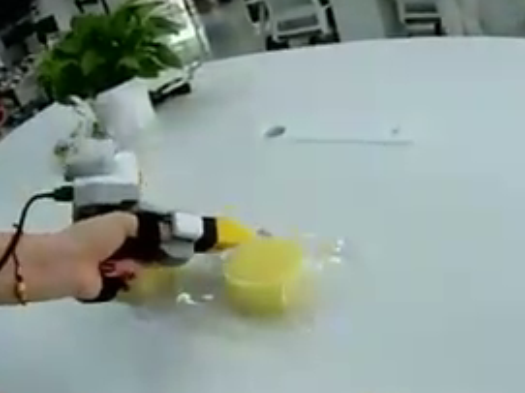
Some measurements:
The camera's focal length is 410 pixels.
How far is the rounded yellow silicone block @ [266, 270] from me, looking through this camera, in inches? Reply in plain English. The camera is 14.4 inches from the rounded yellow silicone block @ [266, 270].
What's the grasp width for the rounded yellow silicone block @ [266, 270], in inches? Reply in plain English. About 2.9 inches.
